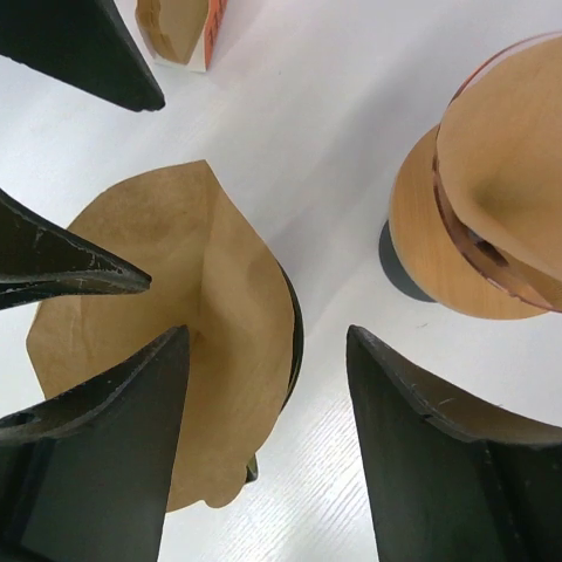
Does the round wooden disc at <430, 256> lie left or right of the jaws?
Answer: right
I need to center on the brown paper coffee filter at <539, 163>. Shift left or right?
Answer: right
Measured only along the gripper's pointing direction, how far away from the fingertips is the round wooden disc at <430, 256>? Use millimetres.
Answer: about 90 millimetres
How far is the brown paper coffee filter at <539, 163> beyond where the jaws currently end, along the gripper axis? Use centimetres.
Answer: about 11.2 centimetres
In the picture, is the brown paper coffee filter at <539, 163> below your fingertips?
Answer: no
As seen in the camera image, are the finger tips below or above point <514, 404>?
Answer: above
